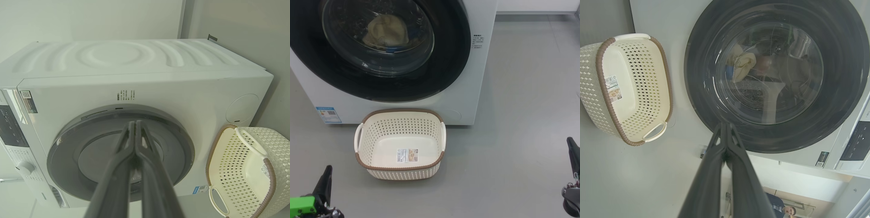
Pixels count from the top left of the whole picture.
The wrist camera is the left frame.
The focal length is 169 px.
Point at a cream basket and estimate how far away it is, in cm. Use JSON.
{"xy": [282, 167], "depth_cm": 37.4}
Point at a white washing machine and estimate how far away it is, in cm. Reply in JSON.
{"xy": [175, 87], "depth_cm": 43.3}
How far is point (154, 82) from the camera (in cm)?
41.7
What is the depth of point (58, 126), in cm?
45.7
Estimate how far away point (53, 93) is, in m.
0.399
